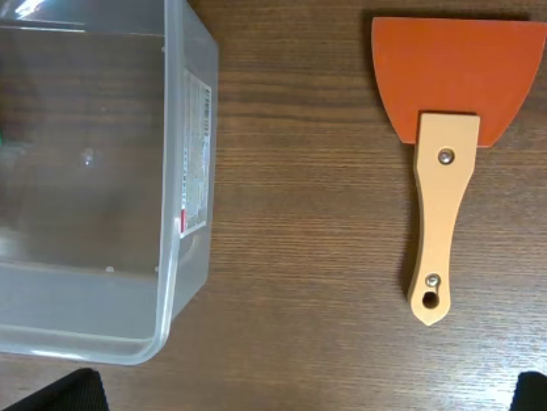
Fingers up or down in cam image for the orange scraper:
up
the orange scraper horizontal offset from tool tip:
right by 8.7 centimeters
